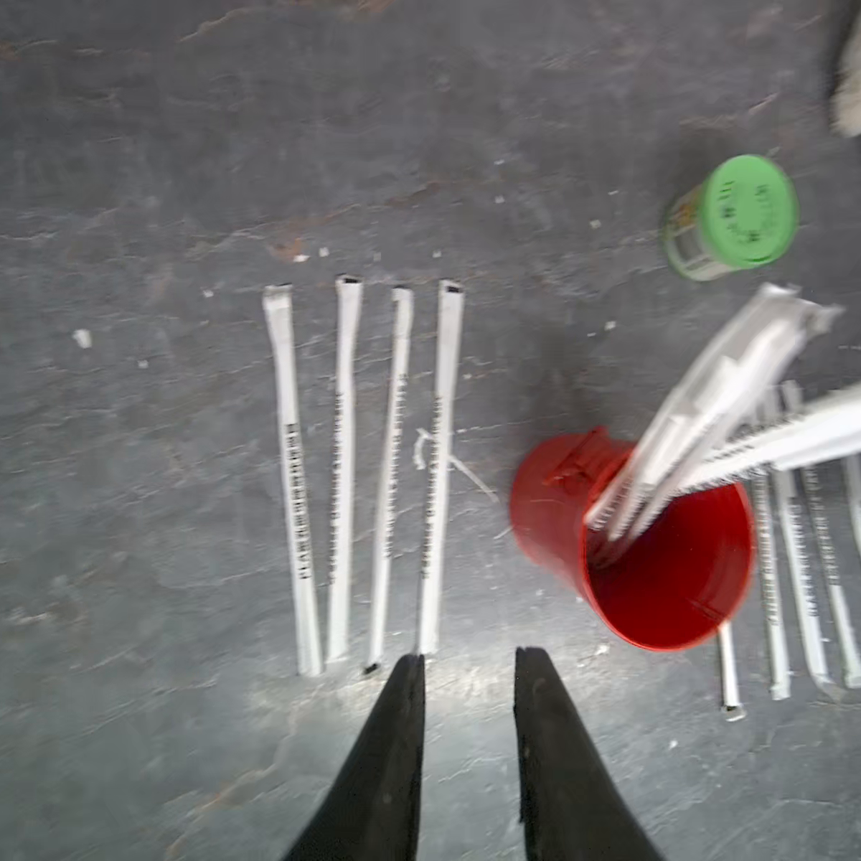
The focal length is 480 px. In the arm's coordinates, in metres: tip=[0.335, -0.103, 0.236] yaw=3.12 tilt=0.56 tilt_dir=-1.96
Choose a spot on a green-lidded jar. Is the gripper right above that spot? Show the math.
Green-lidded jar: at (733, 222)
Going straight down, the gripper lands at: (396, 514)
Offset right in the image ≈ 0.215 m
Offset up in the image ≈ 0.176 m
Image right, in the arm's axes = (cos(yaw), sin(yaw)) = (cos(3.12), sin(3.12)) = (-1.000, 0.022)
Image up, in the arm's axes = (-sin(yaw), cos(yaw)) = (-0.022, -1.000)
Move = offset right * image right + offset up * image up = 0.215 * (-1.000, 0.022) + 0.176 * (-0.022, -1.000) = (-0.219, -0.171) m
New position = tip + move = (0.335, -0.103) + (-0.219, -0.171) = (0.116, -0.274) m
Length of the move = sqrt((-0.219)^2 + (-0.171)^2) = 0.278 m
Lined up (within 0.02 m)? 0.278 >= 0.02, so no
